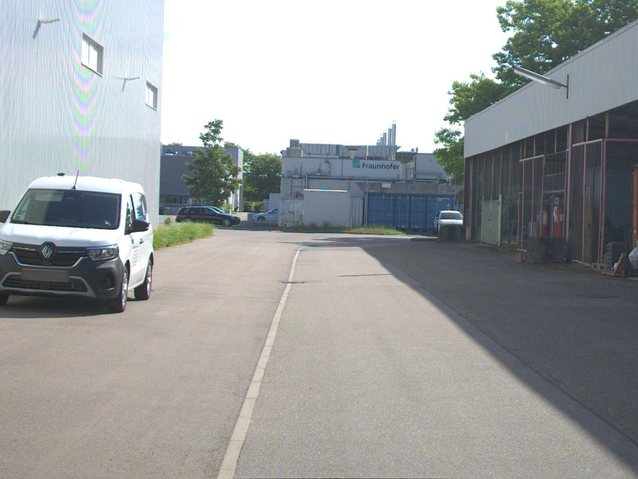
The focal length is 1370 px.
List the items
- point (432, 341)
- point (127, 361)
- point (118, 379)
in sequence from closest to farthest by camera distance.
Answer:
point (118, 379), point (127, 361), point (432, 341)

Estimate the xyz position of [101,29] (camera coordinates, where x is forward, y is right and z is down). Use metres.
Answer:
(43.33, -6.89, -6.59)

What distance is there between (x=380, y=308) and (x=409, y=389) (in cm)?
896

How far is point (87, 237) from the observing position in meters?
17.7

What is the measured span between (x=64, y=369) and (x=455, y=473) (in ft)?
17.5

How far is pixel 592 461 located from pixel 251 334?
8.49m

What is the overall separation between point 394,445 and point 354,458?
20.2 inches

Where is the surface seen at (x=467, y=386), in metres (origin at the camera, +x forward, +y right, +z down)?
(11.81, 1.29, 1.27)

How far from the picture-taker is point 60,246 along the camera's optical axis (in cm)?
1736

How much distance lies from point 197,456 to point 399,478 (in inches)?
56.3

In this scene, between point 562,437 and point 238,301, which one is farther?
point 238,301

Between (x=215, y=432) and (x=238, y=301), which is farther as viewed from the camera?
(x=238, y=301)

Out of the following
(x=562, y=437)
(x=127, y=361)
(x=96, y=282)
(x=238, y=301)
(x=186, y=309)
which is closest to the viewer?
(x=562, y=437)

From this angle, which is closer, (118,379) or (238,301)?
(118,379)

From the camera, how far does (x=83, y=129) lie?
40778mm

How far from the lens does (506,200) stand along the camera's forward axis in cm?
5555

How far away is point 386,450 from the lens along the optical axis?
8.78 meters

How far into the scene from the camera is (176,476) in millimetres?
7932

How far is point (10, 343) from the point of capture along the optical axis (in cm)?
1406

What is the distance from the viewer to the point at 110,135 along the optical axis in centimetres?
4579

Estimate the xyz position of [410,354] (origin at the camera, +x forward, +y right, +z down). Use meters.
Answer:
(14.35, 0.96, 1.20)

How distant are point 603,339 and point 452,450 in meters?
7.40

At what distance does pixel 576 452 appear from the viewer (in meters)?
8.52
